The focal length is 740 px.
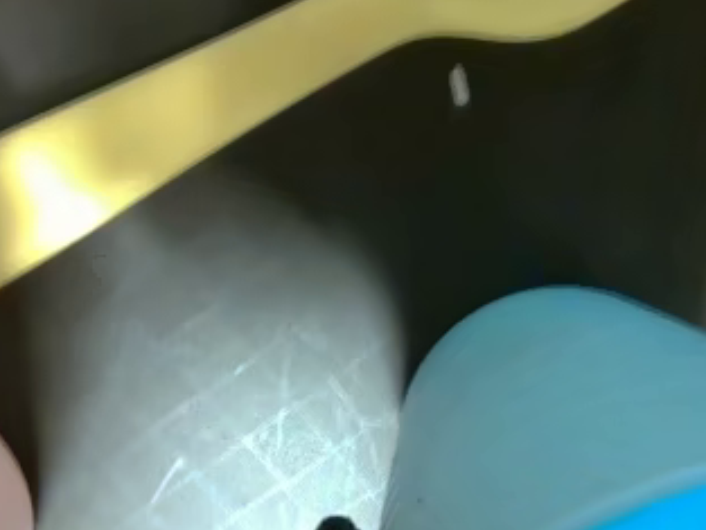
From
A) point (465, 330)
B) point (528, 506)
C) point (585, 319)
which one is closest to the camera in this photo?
point (528, 506)

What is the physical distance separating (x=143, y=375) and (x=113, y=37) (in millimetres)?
60

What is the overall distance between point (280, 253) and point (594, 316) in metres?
0.055

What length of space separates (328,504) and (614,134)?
9.0 cm

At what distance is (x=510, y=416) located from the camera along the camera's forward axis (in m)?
0.083

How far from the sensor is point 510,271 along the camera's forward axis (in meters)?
0.135

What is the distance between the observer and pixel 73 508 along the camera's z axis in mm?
145

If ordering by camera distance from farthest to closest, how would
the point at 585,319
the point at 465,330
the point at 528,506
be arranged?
the point at 465,330, the point at 585,319, the point at 528,506

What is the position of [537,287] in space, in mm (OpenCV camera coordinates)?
(35, 4, 136)

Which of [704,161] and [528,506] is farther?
[704,161]

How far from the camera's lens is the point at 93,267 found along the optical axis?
0.433 feet

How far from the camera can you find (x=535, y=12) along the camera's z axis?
0.116 m

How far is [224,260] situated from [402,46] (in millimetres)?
48

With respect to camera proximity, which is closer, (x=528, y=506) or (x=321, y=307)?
(x=528, y=506)

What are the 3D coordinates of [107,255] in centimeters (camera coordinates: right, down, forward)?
(-4.4, -0.2, 13.2)

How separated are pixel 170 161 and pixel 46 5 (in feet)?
0.104

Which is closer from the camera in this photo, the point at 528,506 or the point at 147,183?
the point at 528,506

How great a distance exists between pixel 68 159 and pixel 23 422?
53mm

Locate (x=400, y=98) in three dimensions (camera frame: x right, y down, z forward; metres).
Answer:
(0.008, -0.028, 0.127)

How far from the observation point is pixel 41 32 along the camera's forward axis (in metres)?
0.122

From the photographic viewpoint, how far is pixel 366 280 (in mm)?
135

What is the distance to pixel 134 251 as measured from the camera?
5.18 inches

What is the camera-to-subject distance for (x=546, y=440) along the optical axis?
0.072 m
